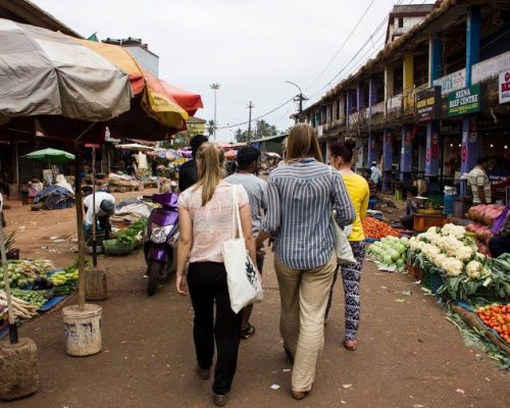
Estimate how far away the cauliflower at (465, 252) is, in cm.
617.4
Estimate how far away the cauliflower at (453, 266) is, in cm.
601.2
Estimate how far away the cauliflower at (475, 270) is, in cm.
584.0
